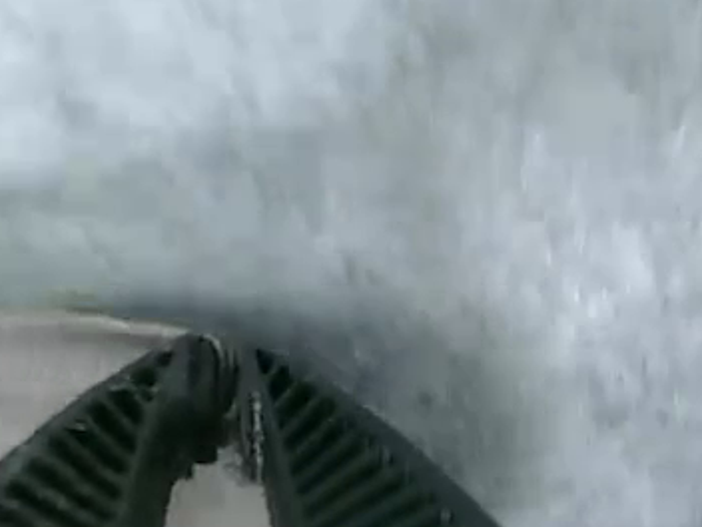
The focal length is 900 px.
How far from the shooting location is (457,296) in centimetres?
16.8

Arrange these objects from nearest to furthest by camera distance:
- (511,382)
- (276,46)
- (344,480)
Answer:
(344,480), (276,46), (511,382)

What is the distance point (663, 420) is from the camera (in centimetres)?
18.1

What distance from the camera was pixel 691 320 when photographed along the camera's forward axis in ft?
0.560

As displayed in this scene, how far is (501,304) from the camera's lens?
0.554 ft

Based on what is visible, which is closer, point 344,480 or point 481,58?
point 344,480

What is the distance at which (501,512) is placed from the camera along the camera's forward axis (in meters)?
0.191

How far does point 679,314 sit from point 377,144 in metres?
0.064

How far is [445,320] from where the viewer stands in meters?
0.170

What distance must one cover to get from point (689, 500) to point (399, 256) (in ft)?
0.263

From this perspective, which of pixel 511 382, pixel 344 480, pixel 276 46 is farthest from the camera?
pixel 511 382

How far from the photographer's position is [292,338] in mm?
172

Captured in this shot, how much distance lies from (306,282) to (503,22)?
5.7cm

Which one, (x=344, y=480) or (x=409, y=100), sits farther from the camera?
(x=409, y=100)

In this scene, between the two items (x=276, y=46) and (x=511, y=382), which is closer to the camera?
(x=276, y=46)

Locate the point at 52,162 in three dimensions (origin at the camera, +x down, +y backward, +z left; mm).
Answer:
(-18, -156, 52)

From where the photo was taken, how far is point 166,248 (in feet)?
0.535

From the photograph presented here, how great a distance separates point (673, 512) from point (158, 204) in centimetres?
12.0

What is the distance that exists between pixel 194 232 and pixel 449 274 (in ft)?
0.154

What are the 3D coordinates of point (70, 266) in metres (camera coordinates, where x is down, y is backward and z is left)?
(0.001, -0.164, 0.052)

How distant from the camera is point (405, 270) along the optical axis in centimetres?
16.6

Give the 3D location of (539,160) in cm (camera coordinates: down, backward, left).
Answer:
(-1.7, -15.6, -3.2)

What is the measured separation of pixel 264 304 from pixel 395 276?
0.025 meters
